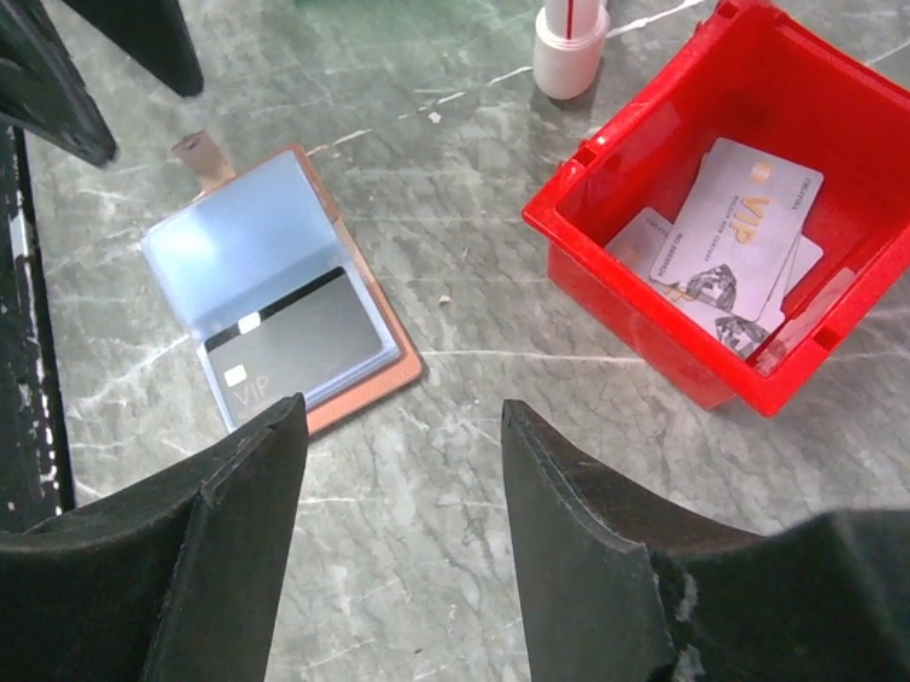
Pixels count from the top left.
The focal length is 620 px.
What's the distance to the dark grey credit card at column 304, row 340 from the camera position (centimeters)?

31.8 centimeters

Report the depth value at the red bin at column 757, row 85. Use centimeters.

31.3 centimeters

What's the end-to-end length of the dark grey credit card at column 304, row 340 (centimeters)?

8.5 centimeters

